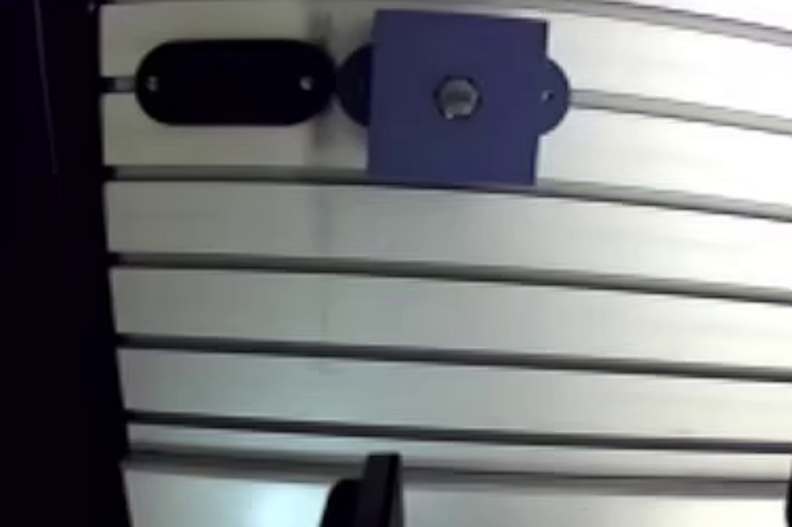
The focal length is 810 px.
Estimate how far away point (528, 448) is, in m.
0.483
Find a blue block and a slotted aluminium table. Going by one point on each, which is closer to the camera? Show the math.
Blue block: at (486, 139), depth ≈ 34.1 cm
Slotted aluminium table: at (622, 351), depth ≈ 45.8 cm
Comparison: 34.1 < 45.8
Answer: blue block
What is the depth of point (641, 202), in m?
0.430
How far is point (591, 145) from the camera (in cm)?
41.0
